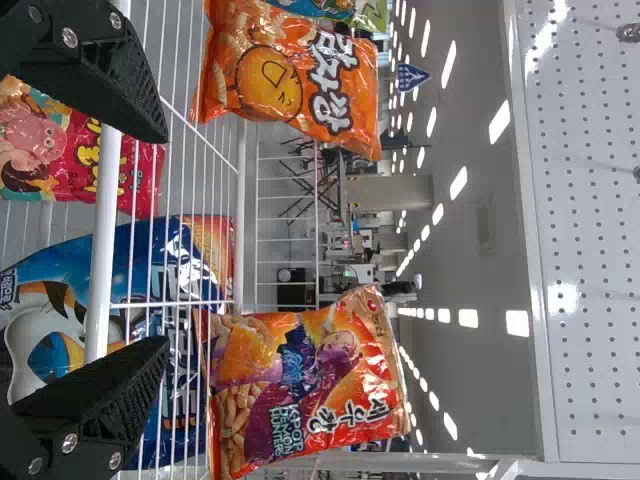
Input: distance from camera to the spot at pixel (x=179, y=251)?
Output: 42.0 cm
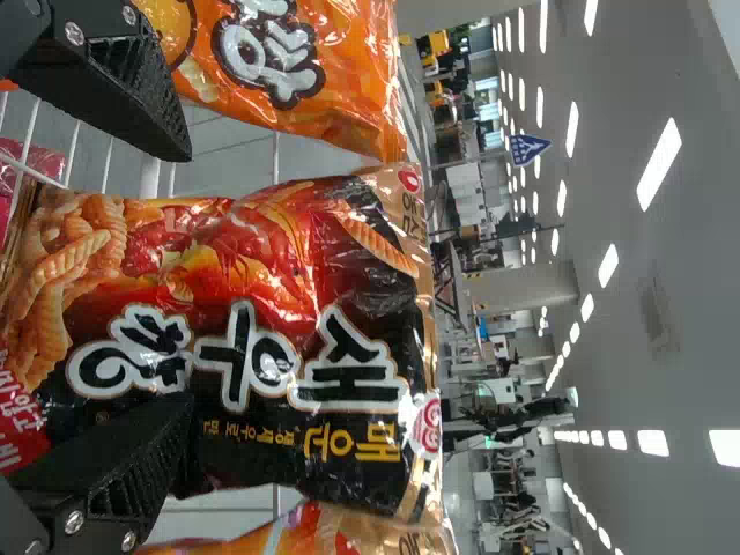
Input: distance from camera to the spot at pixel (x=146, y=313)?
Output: 17.5 cm
